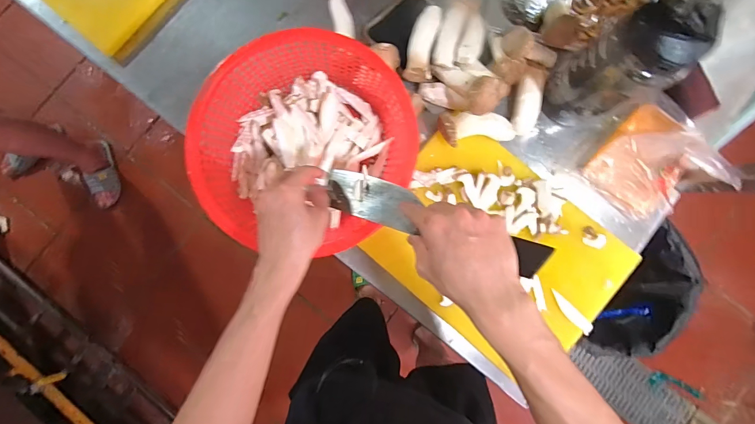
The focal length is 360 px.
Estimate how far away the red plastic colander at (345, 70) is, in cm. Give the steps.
Edges: (183, 142), (420, 142)
Real size ≈ 39.0 cm
Size in pixels = 420 - 183 = 237 px
Distance from the camera = focal length × real size / size in pixels = 360 × 39.0 / 237 = 59.2 cm
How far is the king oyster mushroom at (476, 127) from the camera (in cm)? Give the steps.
Edges: (438, 129), (513, 127)
Real size ≈ 12.7 cm
Size in pixels = √((513 - 438)² + (129 - 127)²) = 75 px
Distance from the camera = focal length × real size / size in pixels = 360 × 12.7 / 75 = 61.0 cm
